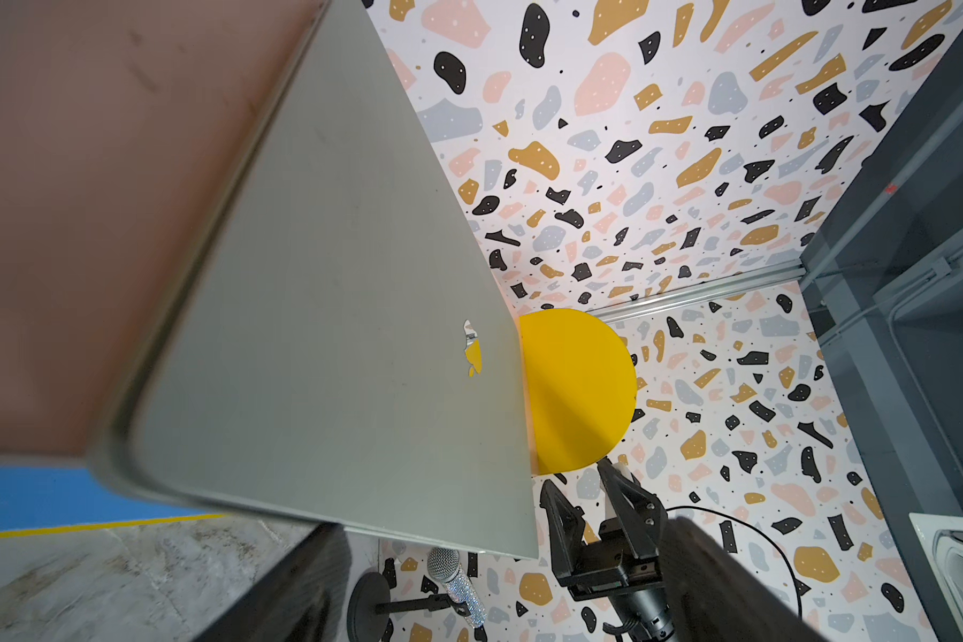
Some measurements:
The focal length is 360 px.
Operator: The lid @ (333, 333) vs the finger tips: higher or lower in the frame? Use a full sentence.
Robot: The lid @ (333, 333) is higher in the frame.
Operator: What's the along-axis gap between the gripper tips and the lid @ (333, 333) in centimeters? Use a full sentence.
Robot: The gripper's remaining advance to be level with the lid @ (333, 333) is 3.4 centimetres.
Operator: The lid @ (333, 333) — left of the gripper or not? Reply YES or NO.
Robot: YES.
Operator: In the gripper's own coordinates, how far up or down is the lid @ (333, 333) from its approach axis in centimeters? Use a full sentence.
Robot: On the wrist cam picture, the lid @ (333, 333) is away from where the fingers aim, vertically, by 3.9 centimetres up.
